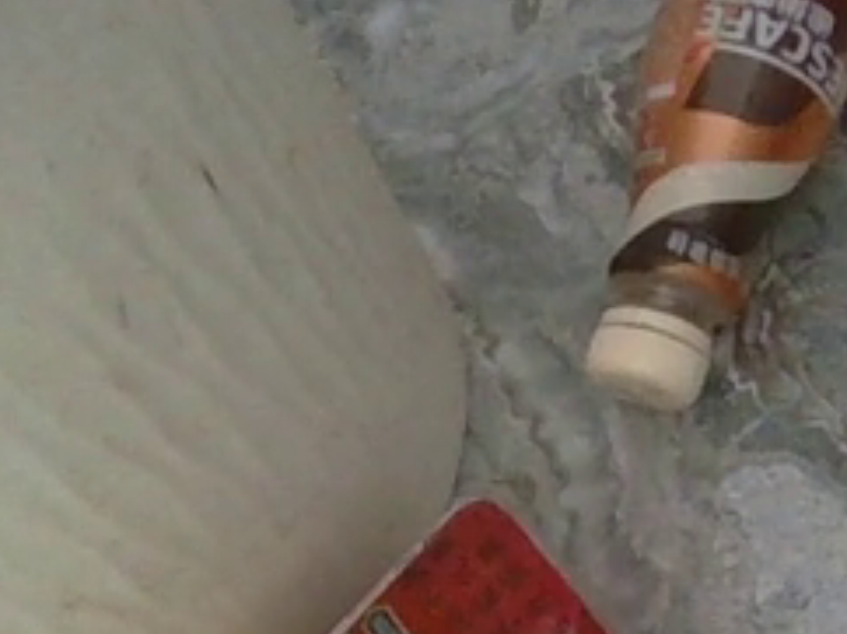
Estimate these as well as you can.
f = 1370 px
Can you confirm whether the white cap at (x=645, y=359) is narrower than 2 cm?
Nope
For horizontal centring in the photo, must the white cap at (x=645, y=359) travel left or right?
Left
